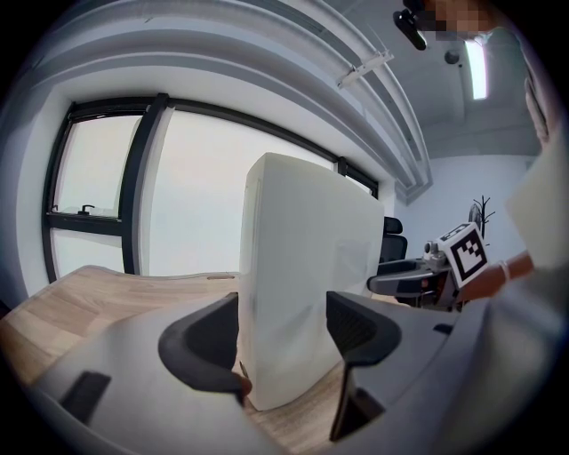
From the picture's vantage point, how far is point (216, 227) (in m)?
0.874

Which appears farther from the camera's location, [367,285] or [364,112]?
[364,112]

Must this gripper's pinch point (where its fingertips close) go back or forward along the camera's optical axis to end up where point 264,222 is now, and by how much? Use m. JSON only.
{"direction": "back", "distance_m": 0.021}

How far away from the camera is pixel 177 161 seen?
2.307 ft

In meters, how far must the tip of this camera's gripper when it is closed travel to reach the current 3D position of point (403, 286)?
0.160

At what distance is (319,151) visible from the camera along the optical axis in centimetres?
119.6

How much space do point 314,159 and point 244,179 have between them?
0.748 metres

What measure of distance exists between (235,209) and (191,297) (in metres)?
0.670

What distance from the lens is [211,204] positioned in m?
0.843

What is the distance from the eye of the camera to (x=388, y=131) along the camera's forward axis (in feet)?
3.185

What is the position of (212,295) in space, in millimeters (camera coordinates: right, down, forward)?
(-242, 234, 398)

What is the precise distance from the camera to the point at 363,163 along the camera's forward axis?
133.3 cm

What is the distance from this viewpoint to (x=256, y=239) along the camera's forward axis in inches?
3.47

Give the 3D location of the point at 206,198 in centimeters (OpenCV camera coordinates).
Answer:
(-51.5, -19.0, 82.6)

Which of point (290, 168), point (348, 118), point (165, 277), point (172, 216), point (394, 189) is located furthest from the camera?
point (394, 189)

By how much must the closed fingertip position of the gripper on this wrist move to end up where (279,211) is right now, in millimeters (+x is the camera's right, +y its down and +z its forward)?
(-11, -64, -16)

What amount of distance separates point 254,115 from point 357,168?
4.392 feet

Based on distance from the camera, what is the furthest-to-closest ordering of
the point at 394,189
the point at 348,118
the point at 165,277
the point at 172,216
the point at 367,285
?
the point at 394,189, the point at 348,118, the point at 172,216, the point at 165,277, the point at 367,285

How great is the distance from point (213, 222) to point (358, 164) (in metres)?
1.644

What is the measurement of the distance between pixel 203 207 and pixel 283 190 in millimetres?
908

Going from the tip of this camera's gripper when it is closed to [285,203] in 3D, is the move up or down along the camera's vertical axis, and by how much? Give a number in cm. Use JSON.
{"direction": "up", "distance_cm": 7.0}

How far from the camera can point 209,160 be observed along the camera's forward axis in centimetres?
80.6

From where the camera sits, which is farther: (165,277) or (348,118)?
(348,118)

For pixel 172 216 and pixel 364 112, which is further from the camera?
pixel 364 112

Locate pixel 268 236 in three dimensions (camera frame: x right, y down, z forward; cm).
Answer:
(-1.0, 0.7, 9.2)

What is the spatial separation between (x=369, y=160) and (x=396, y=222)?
2.396ft

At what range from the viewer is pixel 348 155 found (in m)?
1.241
